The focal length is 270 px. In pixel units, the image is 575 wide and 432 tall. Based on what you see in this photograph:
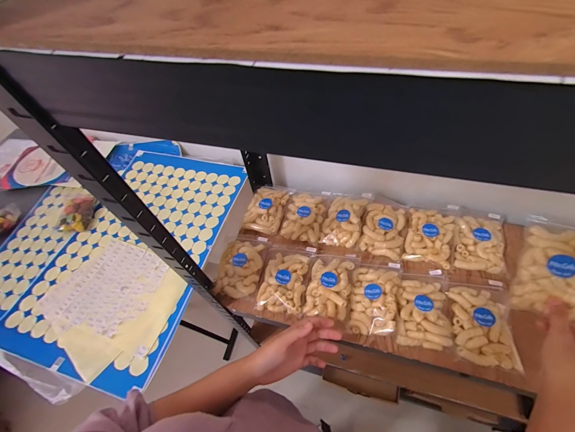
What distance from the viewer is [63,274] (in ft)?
1.786

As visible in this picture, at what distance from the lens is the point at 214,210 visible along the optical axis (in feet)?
1.953

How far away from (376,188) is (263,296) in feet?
1.163

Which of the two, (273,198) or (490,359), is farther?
(273,198)

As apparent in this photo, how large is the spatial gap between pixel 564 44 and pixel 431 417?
135.8cm

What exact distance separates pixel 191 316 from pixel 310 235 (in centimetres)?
87.3

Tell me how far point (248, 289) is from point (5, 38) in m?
0.431

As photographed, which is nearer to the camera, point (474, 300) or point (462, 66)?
point (462, 66)

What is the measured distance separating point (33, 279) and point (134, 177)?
0.297m

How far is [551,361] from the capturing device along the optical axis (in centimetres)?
31.6

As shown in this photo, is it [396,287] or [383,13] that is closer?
[383,13]

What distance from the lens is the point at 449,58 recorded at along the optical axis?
0.086 metres

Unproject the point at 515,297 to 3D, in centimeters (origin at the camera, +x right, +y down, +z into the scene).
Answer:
(32.9, 11.7, 39.1)

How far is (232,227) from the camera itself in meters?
0.597

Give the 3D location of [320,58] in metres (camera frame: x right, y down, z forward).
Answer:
(0.012, -0.055, 0.094)

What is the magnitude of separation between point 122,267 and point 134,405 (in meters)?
0.270

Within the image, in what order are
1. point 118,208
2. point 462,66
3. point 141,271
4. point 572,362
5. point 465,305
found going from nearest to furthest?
point 462,66 < point 118,208 < point 572,362 < point 465,305 < point 141,271

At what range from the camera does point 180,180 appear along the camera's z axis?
0.674m

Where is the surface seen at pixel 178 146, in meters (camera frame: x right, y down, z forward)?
(-0.284, -0.181, 0.708)

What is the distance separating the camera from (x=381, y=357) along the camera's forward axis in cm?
75.3

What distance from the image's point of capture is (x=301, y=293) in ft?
1.601

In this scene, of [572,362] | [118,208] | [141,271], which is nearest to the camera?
[118,208]

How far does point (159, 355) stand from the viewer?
0.432 meters
